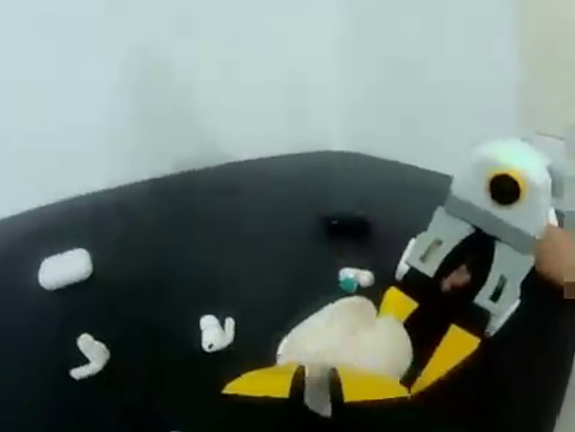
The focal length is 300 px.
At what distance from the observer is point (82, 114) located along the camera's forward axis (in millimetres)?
458

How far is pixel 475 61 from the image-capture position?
1.658ft

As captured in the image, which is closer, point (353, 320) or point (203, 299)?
point (353, 320)

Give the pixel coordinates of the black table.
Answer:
(26,415)

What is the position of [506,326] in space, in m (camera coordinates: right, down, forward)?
(0.165, 0.084, 0.172)

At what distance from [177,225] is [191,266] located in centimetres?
10.5

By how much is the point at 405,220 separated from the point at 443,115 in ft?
1.328

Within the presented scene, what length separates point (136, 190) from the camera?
0.502 m

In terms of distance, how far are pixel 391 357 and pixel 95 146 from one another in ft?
1.988

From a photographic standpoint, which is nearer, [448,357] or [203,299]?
[448,357]

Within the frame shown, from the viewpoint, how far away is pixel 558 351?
0.134 metres

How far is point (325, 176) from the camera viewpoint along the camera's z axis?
1.893 feet

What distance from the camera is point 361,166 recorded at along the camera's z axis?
67.1 cm

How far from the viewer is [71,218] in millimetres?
378

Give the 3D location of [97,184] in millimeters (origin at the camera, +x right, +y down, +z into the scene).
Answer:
(-390, -66, 520)

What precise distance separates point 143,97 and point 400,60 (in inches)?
23.90

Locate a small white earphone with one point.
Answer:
(316, 393)

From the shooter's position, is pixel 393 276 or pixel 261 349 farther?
pixel 393 276

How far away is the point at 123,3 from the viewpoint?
420mm
